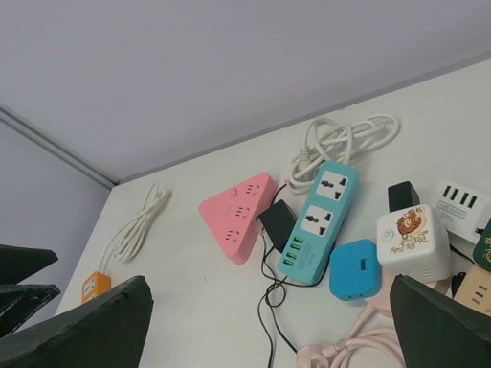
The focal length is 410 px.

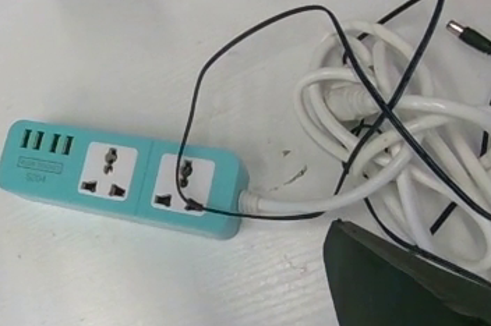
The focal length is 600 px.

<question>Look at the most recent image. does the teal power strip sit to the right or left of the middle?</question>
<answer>left</answer>
